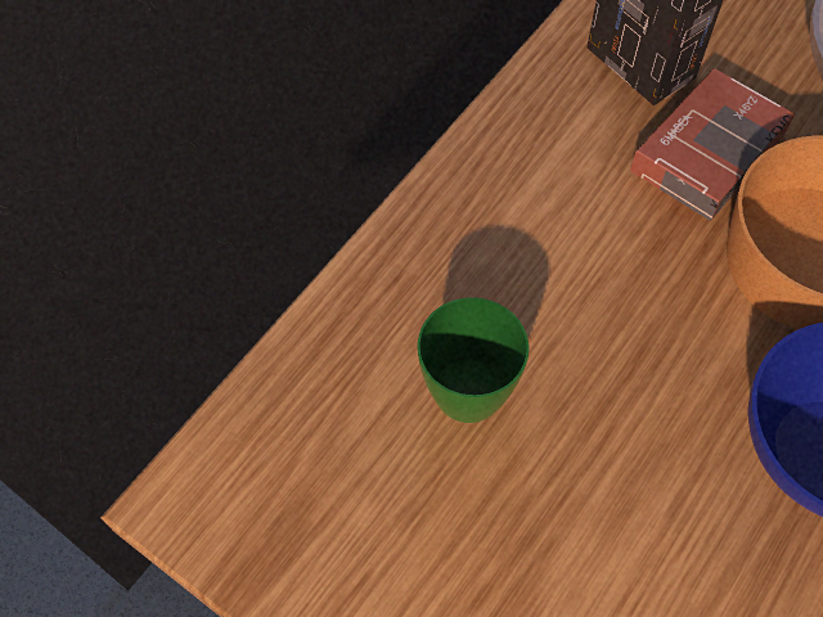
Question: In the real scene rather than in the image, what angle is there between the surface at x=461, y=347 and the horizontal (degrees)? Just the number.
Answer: 77

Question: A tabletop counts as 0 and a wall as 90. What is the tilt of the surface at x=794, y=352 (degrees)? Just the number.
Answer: 71

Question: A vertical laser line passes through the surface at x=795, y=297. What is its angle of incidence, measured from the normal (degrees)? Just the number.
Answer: 84

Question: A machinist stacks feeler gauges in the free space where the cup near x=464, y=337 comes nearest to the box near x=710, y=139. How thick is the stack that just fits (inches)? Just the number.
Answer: 6

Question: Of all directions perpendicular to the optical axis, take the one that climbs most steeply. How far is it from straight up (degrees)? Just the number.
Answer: 61

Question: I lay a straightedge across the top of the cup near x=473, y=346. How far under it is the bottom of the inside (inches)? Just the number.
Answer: 2

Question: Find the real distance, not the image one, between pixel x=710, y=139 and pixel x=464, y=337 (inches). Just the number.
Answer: 8

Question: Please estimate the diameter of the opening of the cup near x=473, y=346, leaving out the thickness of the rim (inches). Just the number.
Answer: 2

